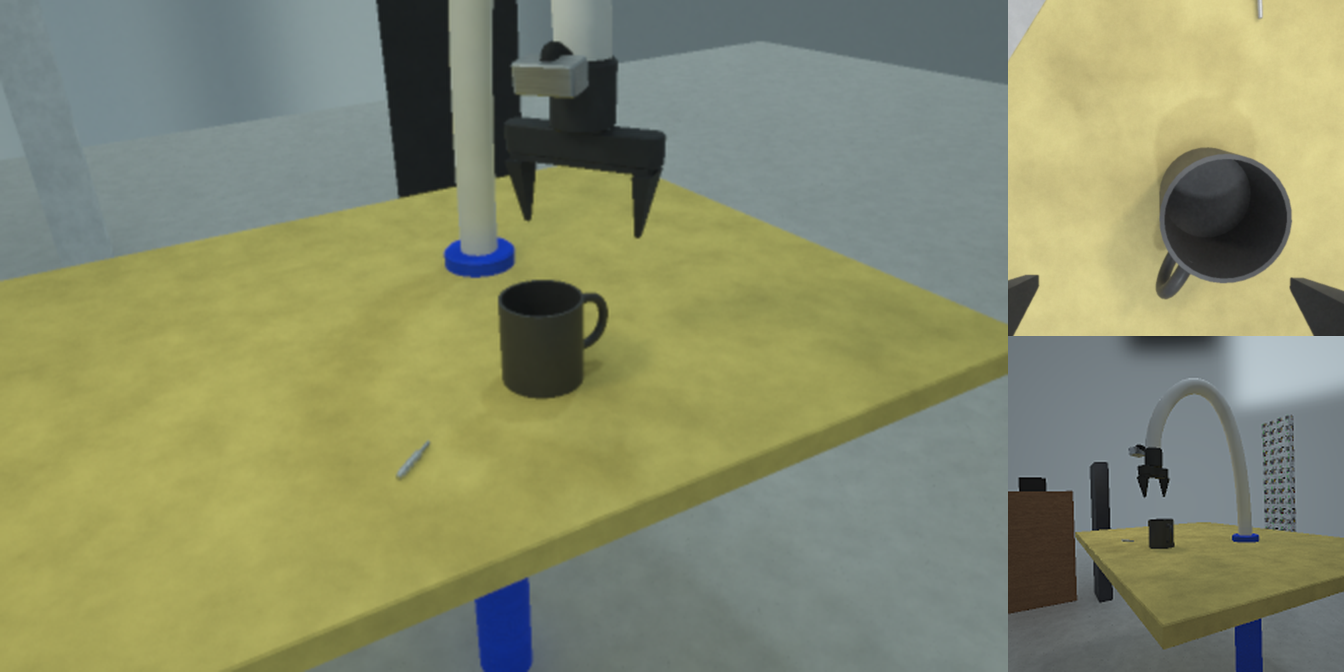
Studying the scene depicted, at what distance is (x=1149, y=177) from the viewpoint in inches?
11.28

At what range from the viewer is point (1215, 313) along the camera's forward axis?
0.302 metres

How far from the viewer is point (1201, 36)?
0.906 feet

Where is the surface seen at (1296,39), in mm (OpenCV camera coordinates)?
(98, -105, 280)

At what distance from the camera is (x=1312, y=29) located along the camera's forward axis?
0.280 meters

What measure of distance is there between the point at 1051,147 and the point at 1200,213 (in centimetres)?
13.8

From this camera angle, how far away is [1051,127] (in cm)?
27.8

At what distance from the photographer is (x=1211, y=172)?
0.284 m

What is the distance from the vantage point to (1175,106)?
281 mm

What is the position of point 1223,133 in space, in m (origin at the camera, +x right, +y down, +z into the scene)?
(0.039, -0.029, 0.286)

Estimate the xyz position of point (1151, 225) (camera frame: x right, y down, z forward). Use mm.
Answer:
(-21, 50, 291)

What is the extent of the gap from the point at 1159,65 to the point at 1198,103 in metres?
0.045

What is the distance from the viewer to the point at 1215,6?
0.900 ft

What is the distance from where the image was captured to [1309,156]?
291 millimetres
